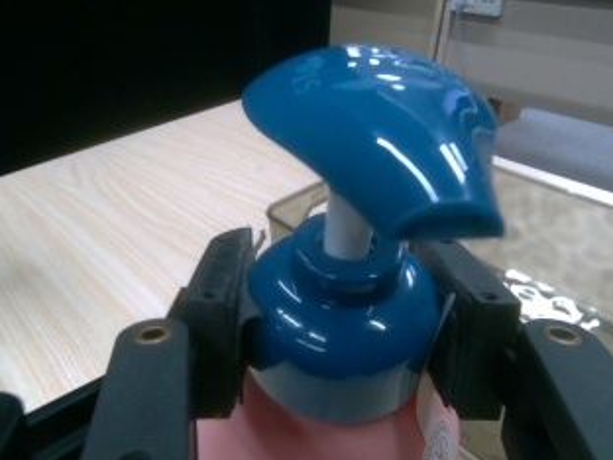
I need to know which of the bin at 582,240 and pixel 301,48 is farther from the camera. pixel 301,48
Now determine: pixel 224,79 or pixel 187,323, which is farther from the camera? pixel 224,79
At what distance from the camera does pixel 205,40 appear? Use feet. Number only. 4.1
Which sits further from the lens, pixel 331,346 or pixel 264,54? pixel 264,54
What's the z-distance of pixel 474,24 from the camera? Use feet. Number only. 4.9
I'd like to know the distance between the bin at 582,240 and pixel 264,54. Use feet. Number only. 4.4
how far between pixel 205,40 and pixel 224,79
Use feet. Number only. 0.5
